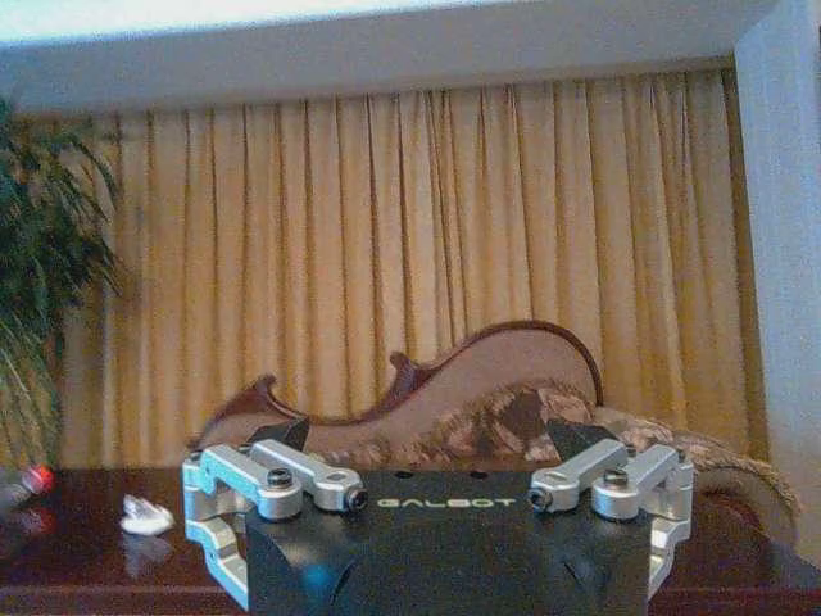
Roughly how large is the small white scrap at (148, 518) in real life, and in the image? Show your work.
Physical size ≈ 5.5 cm
Edges: (125, 512), (172, 525)
Size in the image = √((172 − 125)² + (525 − 512)²) = 49 px
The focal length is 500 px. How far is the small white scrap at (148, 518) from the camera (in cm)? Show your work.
Depth = focal length × physical size / size in the image = 500 × 5.5 / 49 = 56.1 cm
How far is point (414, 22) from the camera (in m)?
1.972
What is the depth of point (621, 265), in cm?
256.6
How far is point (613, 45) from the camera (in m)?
2.231
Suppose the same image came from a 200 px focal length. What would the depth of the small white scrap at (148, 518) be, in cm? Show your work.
Depth = focal length × physical size / size in the image = 200 × 5.5 / 49 = 22.4 cm
